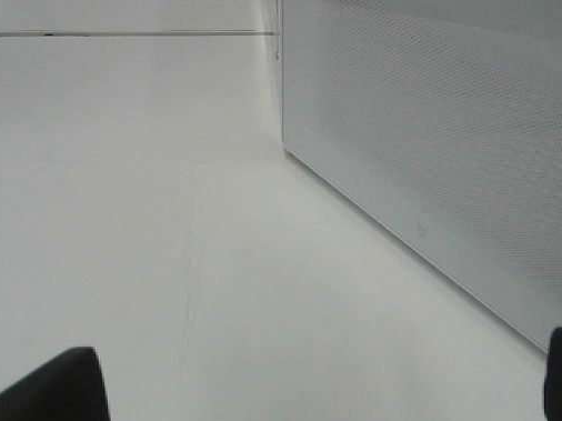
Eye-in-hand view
wrist cam up-down from the tool axis to the white microwave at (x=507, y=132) ... up by 0.7 in
the white microwave range from camera ... 12.9 in
lateral correction for the white microwave ... right
